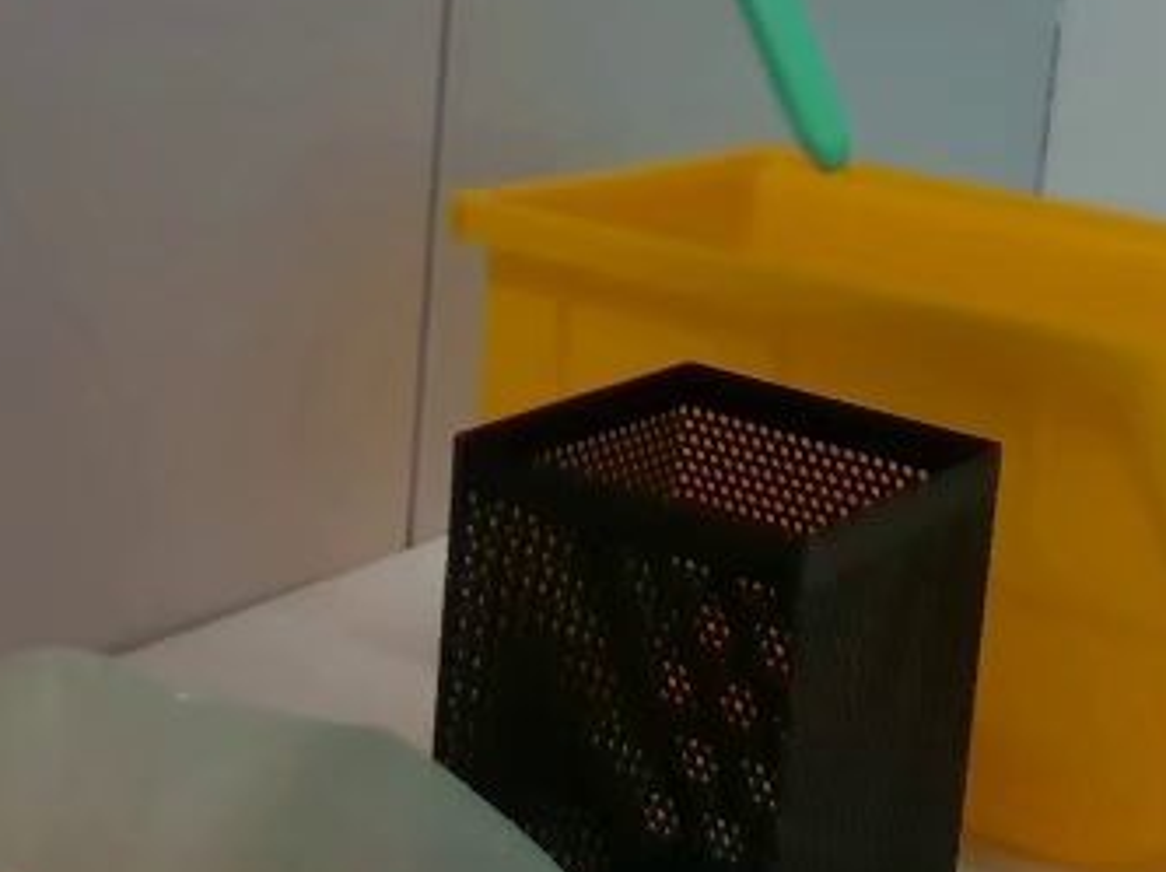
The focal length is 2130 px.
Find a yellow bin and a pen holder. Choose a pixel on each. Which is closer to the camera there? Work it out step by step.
Yellow bin: pixel (1160, 702), depth ≈ 43.8 cm
Pen holder: pixel (709, 639), depth ≈ 34.2 cm
Comparison: 34.2 < 43.8
Closer to the camera: pen holder
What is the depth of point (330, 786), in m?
0.36
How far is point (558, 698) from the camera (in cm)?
35.8
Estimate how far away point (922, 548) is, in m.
0.36
